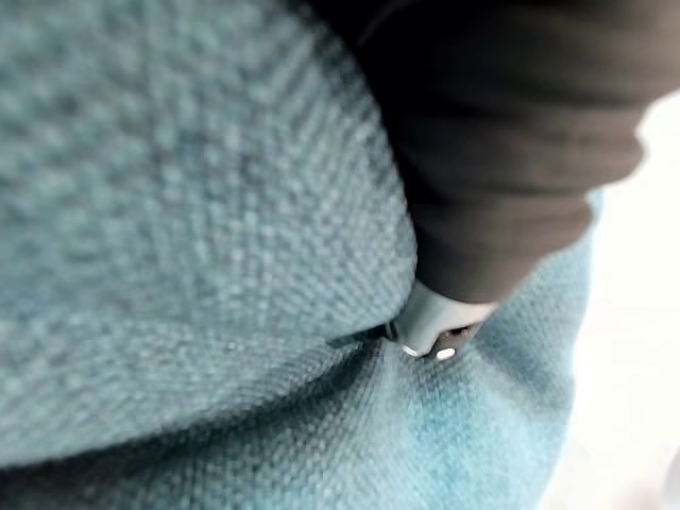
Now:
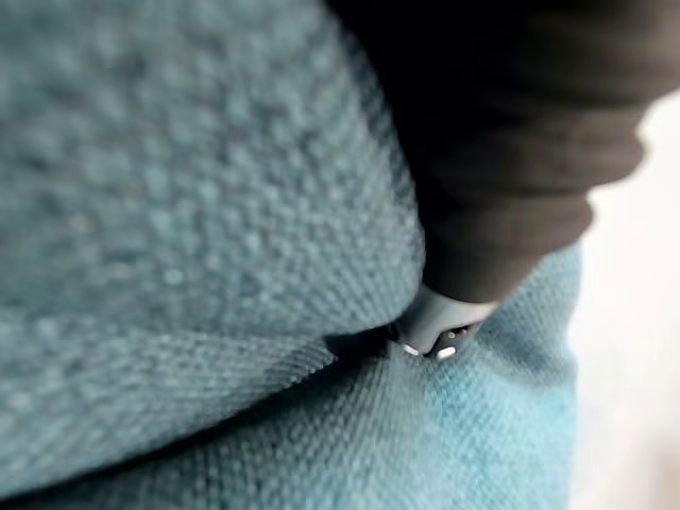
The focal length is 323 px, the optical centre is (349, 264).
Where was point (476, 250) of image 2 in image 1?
on the gripper
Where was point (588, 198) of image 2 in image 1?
on the gripper
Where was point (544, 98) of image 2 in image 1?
on the gripper
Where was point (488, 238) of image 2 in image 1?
on the gripper
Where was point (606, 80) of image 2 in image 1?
on the gripper
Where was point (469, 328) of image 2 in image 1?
on the gripper
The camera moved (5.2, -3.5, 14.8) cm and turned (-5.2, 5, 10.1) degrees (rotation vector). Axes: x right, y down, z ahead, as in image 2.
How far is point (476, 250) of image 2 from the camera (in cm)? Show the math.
Same point in image 1: it moves with the camera, so can't triangulate
Estimated depth ≈ 6.8 cm
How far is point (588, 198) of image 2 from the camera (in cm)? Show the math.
Same point in image 1: it moves with the camera, so can't triangulate
Estimated depth ≈ 6.3 cm
